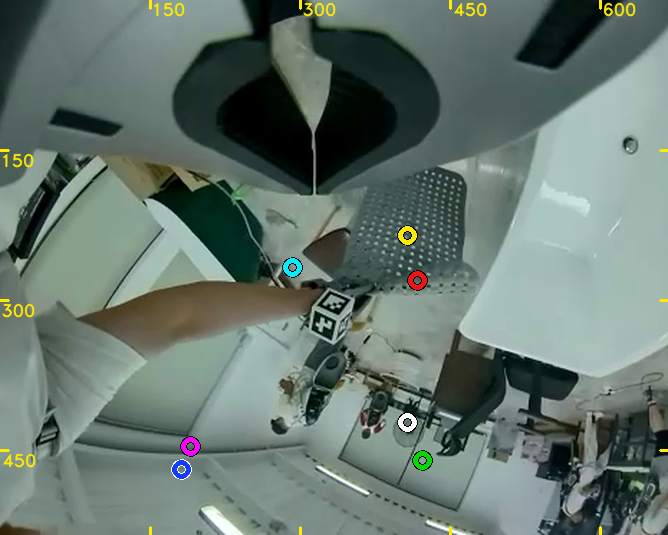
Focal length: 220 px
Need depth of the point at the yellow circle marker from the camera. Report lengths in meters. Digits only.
0.54
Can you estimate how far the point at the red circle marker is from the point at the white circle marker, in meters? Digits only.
5.62
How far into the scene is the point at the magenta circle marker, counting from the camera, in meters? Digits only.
1.95
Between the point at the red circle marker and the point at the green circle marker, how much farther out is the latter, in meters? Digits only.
3.36
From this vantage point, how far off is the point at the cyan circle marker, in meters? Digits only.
2.34
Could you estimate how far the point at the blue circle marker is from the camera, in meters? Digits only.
1.62
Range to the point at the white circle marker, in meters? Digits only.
4.39
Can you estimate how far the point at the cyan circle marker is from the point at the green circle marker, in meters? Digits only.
5.51
